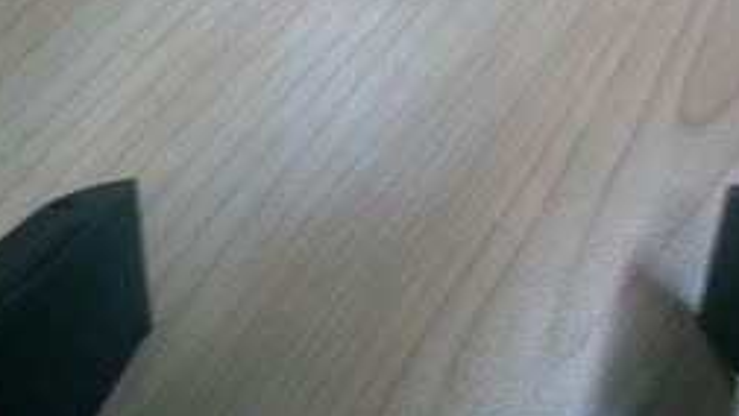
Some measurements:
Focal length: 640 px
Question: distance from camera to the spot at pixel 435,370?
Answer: 10.0 cm

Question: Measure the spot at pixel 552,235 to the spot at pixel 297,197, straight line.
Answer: 4.4 cm

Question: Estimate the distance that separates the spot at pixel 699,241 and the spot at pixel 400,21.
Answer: 6.8 cm

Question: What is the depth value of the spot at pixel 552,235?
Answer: 10.9 cm

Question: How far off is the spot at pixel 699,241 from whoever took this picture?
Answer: 10.8 cm

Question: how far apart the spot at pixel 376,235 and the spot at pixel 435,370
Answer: 2.4 cm

